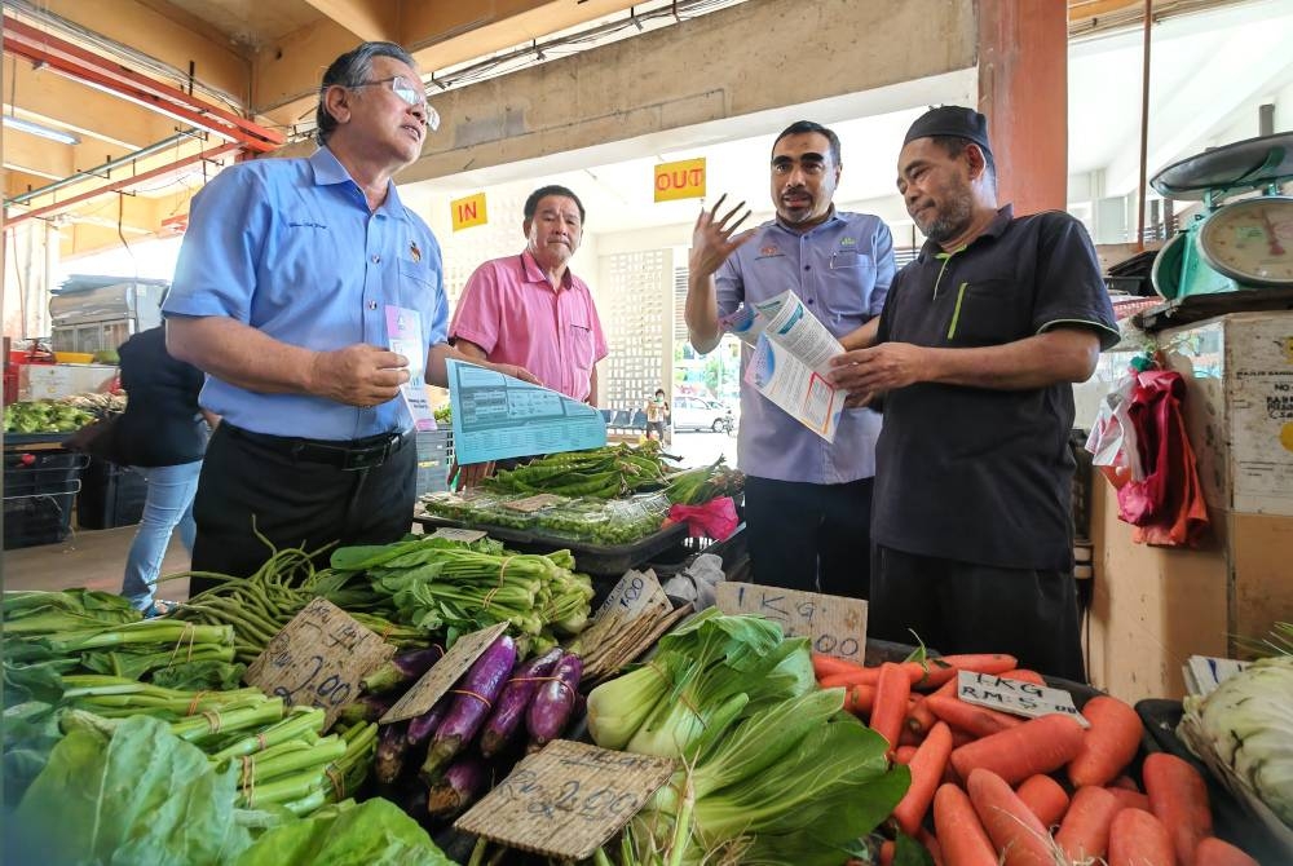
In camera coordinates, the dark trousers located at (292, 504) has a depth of 108 cm.
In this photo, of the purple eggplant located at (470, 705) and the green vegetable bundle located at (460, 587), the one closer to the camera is the purple eggplant.
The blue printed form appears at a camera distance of 126 cm.
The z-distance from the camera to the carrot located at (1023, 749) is 73 cm.
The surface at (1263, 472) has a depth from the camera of 108 cm.
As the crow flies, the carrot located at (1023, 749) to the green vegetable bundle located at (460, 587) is 67 cm.
